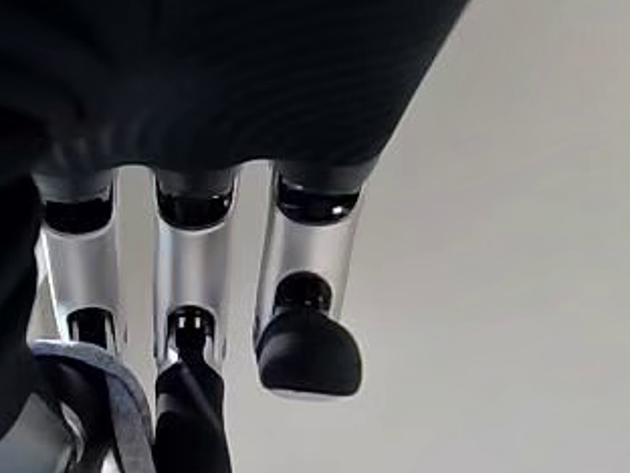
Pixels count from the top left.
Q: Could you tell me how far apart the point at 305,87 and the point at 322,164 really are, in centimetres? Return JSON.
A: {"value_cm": 2.7}
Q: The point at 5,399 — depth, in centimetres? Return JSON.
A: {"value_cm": 7.2}
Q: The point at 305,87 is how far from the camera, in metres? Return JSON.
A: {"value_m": 0.082}
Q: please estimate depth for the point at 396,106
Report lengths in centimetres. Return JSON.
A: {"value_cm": 9.6}
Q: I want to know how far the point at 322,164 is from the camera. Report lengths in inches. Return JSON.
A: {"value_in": 4.3}
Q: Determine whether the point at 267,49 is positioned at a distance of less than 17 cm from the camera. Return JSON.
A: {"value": true}
